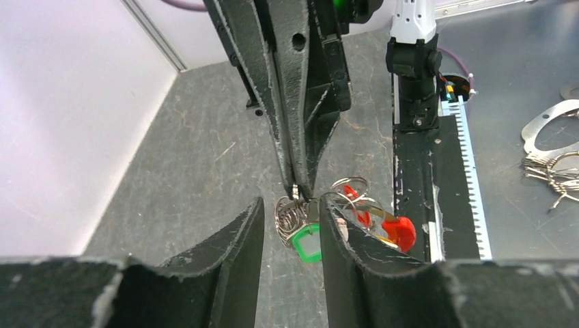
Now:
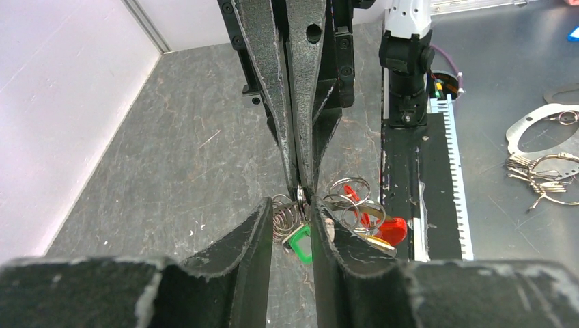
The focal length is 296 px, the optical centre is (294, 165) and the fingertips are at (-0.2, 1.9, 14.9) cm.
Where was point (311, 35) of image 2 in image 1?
[296, 43]
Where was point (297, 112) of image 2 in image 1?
[288, 115]
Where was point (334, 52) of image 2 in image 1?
[324, 58]
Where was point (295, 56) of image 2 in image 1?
[283, 64]
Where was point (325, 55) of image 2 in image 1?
[314, 61]
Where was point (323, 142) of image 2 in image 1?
[321, 144]
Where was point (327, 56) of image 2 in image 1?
[318, 62]
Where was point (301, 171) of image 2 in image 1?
[295, 170]
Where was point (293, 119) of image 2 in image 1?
[285, 122]
